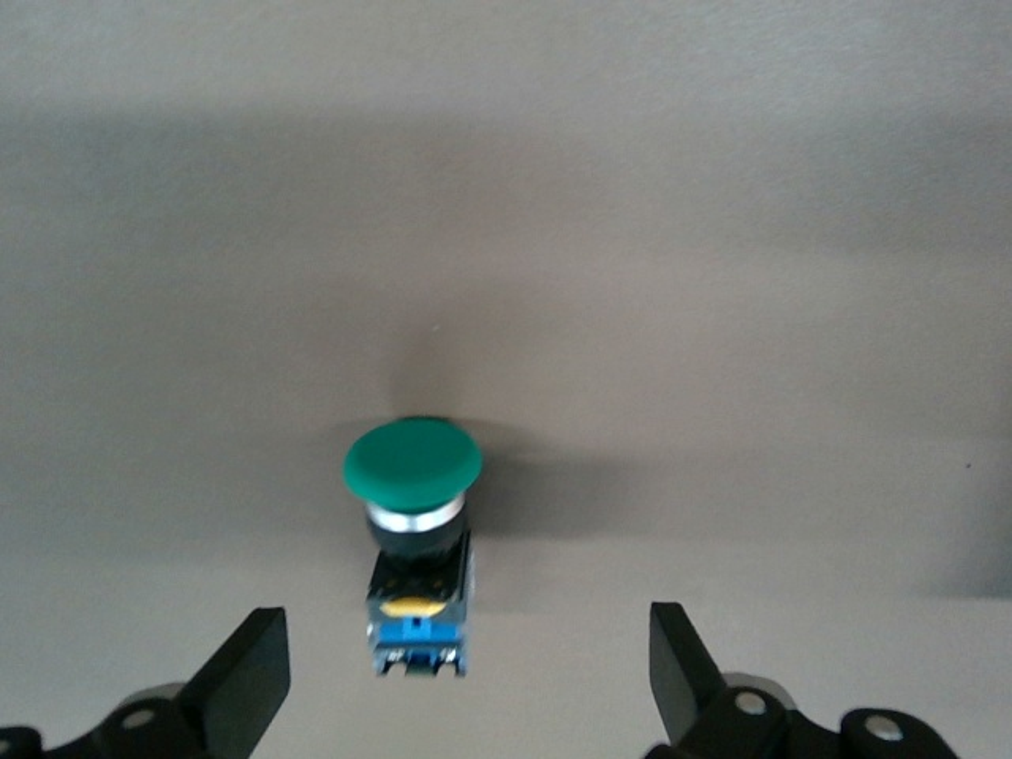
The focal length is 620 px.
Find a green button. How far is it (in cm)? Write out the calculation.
Position in the image: (408, 465)
Edge pixels: (349, 487), (476, 444)
Size in the image = sqrt((476 - 349)^2 + (487 - 444)^2) = 134 px
Real size ≈ 3.8 cm
Depth = focal length * real size / size in the image = 620 * 3.8 / 134 = 17.6 cm
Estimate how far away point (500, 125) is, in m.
0.150
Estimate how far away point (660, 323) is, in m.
0.173
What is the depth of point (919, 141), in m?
0.150
